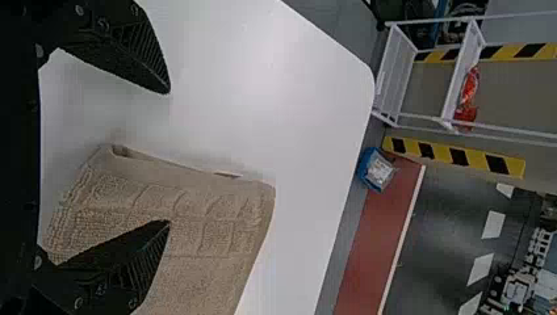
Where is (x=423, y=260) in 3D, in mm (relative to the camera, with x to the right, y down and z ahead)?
(1658, 1194, 3228)

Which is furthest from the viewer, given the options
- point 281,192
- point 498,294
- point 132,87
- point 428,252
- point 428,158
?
point 498,294

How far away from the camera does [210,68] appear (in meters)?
0.218

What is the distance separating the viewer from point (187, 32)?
0.661 feet

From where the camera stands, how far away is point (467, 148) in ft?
5.423

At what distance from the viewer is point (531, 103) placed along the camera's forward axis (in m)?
1.489

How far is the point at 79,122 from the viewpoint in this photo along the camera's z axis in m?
0.171

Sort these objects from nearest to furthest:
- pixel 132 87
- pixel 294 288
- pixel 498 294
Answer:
pixel 132 87, pixel 294 288, pixel 498 294

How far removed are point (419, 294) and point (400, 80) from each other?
281.4 cm

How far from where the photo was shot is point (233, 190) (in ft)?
0.788

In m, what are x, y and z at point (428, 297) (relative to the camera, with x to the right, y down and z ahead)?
(1.966, 1.849, 3.687)

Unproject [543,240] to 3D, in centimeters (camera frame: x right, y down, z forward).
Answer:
(960.1, 307.5, 1023.6)

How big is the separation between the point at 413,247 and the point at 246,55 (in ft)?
10.533

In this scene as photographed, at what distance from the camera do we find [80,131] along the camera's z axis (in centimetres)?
17.3

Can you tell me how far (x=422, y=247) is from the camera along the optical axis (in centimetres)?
310.8

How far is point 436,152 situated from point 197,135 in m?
1.894

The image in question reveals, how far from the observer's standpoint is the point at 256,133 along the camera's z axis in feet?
0.852

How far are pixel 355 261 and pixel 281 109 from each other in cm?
217.6

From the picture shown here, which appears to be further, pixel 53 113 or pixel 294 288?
pixel 294 288

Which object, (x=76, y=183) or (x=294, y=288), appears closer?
(x=76, y=183)

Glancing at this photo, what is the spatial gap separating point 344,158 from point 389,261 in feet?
8.602

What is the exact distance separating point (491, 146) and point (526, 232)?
9.905 m

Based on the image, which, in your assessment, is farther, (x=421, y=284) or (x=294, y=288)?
(x=421, y=284)
